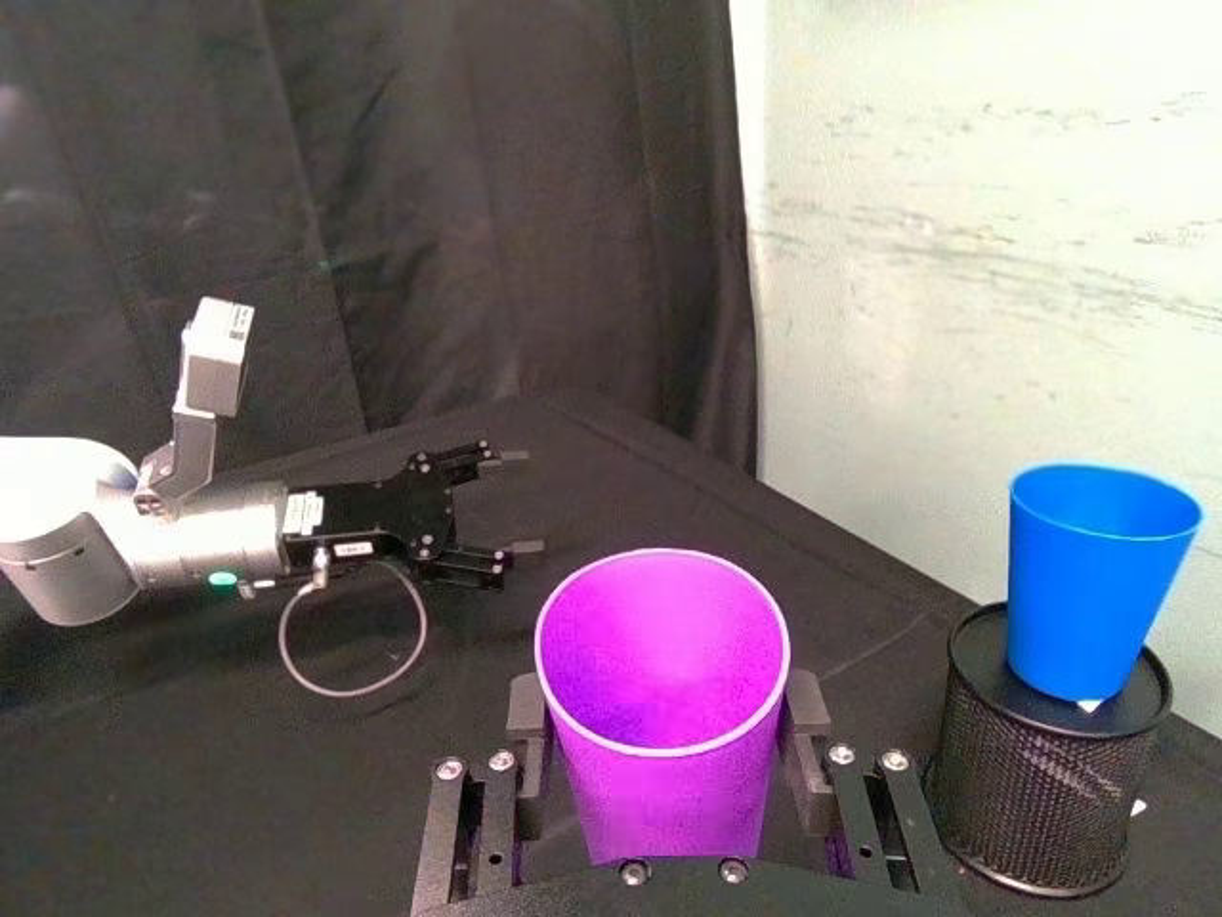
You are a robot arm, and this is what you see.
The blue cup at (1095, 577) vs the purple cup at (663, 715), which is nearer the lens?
purple cup
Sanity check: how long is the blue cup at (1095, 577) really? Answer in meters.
0.096
